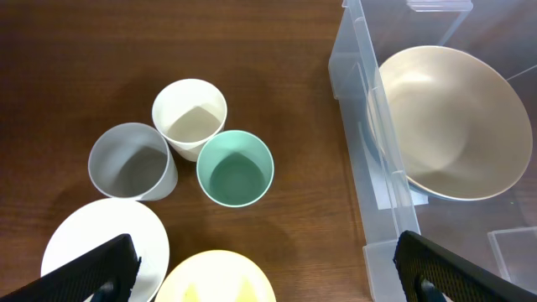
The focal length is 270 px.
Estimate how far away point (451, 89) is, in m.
0.378
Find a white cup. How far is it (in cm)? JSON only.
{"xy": [189, 105], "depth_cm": 32.9}
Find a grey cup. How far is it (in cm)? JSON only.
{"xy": [131, 164], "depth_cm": 32.3}
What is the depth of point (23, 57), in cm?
38.2
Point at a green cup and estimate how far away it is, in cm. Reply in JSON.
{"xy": [236, 162], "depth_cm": 34.4}
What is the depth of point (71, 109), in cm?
36.3
